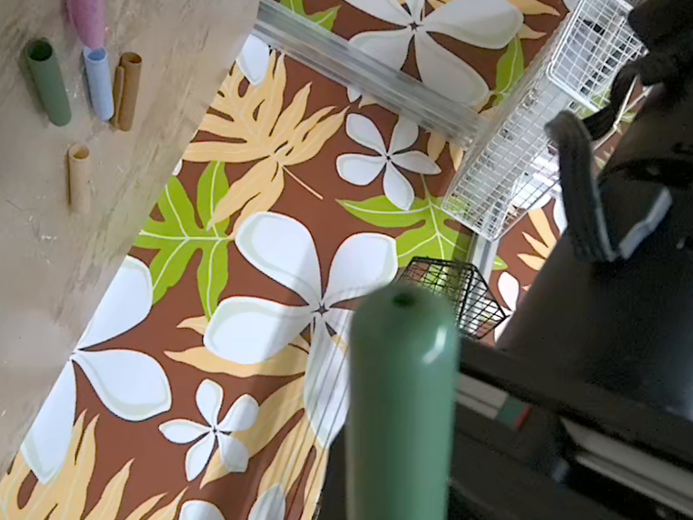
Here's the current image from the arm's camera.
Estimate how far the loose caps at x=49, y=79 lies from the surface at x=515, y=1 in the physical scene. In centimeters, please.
Approximately 55.2 cm.
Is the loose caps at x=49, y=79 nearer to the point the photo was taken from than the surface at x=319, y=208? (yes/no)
Yes
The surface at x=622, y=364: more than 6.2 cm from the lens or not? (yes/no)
Yes
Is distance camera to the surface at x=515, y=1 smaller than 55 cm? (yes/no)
No
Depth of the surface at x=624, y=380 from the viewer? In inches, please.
4.4 in from the camera.
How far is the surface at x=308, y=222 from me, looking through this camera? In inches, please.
It's 30.8 in away.
